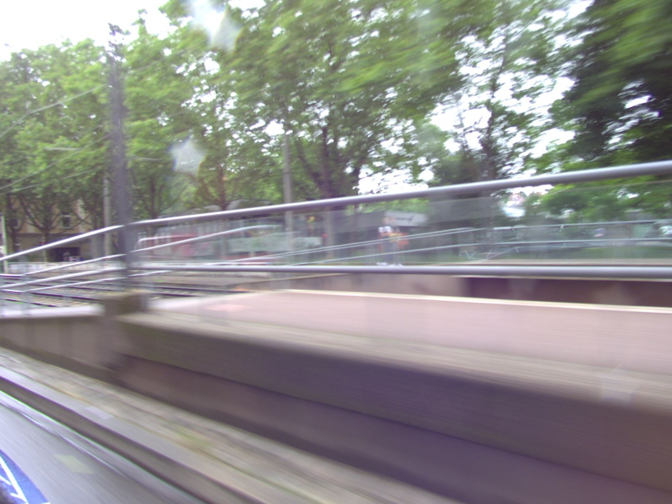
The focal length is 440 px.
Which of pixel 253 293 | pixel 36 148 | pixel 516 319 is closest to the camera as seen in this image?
pixel 516 319

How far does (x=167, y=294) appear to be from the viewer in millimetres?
18365

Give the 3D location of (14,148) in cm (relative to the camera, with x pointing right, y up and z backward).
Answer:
(-2898, 913, -4041)

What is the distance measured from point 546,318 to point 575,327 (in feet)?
1.20

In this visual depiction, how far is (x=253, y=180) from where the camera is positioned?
37.7 meters

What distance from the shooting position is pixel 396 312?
4.42 m

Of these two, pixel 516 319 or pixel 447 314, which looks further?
pixel 447 314

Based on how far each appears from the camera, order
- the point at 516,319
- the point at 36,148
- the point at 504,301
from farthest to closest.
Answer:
the point at 36,148
the point at 504,301
the point at 516,319

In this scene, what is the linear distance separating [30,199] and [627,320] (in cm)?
5241

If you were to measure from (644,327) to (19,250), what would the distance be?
74999 mm

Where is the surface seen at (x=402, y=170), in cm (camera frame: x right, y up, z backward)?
(587, 700, -3826)

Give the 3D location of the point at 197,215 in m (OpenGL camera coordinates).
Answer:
(-11.41, 2.97, -36.36)

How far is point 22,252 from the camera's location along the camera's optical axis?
204ft

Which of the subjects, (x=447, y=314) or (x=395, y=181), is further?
(x=395, y=181)

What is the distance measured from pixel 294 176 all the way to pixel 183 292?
12.8 m

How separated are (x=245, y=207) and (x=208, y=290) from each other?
1383 inches

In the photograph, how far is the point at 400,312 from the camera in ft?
14.4

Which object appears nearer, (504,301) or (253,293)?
(504,301)

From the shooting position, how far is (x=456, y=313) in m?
4.12

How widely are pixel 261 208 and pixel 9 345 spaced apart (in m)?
31.8

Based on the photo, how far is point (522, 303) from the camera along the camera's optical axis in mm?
10798

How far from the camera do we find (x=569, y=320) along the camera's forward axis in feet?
11.7

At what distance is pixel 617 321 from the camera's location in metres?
3.34
